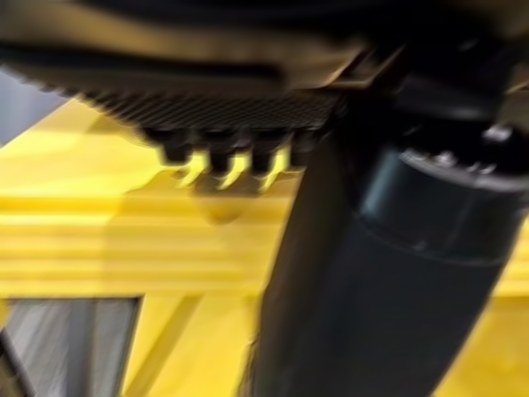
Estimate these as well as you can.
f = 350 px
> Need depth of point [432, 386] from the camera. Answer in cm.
6.3
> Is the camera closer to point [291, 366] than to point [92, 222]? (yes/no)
Yes
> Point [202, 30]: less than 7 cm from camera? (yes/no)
Yes
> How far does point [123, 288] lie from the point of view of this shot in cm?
19.2
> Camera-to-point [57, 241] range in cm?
17.4
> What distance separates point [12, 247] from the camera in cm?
17.4
